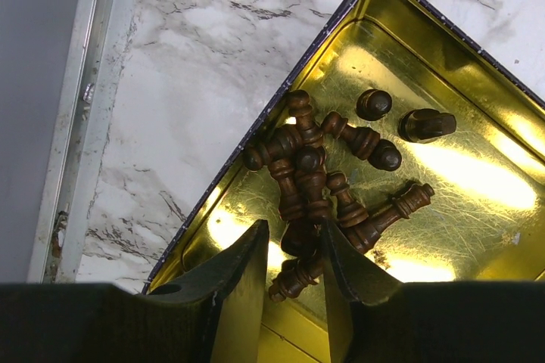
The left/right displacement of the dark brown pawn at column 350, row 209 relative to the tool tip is 3 cm to the right.
